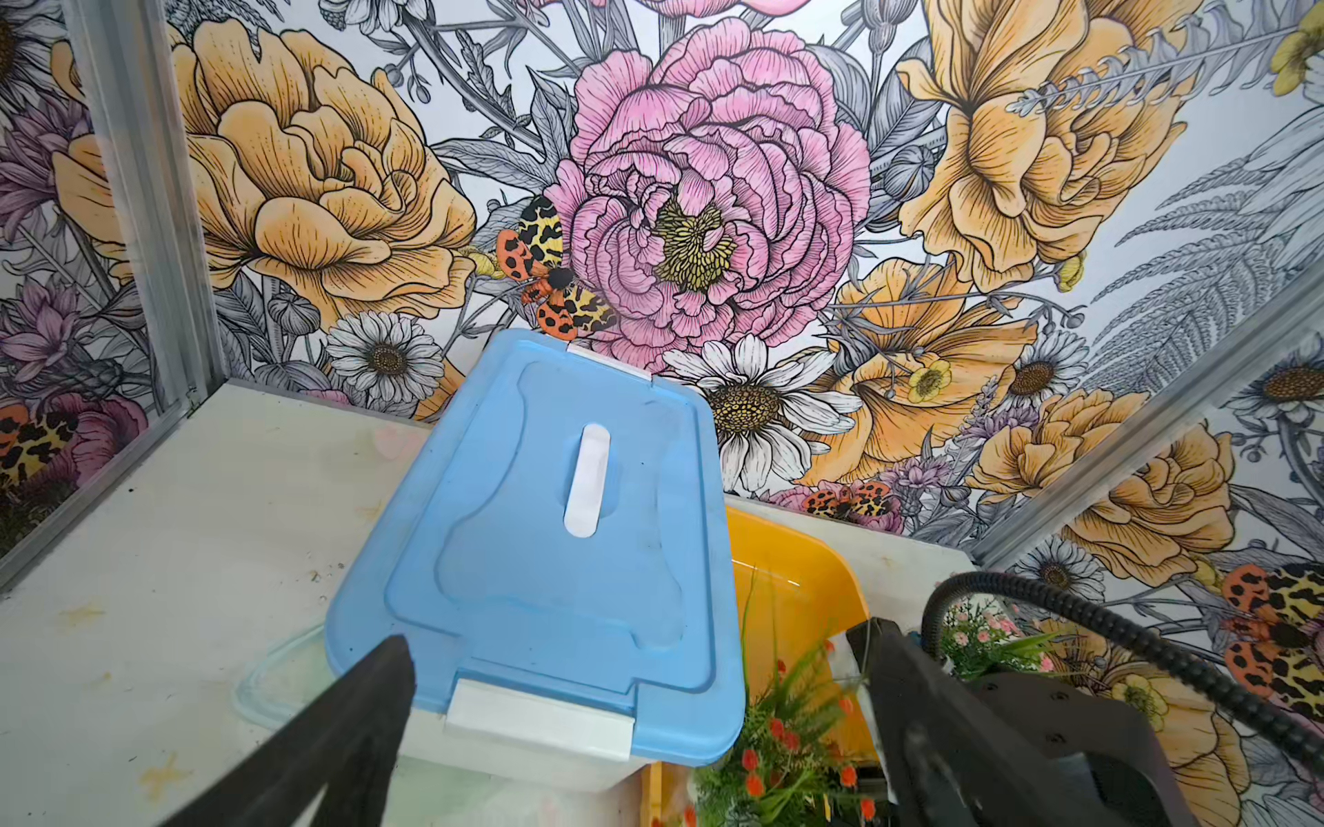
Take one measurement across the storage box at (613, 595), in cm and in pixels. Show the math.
Real size ≈ 23.5 cm
Edge pixels: (386, 509), (739, 643)
Size in pixels = √((739 - 386)² + (643 - 509)²) = 378 px
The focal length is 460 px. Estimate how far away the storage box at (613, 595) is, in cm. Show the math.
Distance from the camera = focal length · real size / size in pixels = 460 · 23.5 / 378 = 28.6 cm
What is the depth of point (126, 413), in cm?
45.9
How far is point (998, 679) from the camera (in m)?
0.243
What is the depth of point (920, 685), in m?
0.083
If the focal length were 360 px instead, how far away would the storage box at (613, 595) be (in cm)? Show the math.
Distance from the camera = focal length · real size / size in pixels = 360 · 23.5 / 378 = 22.4 cm
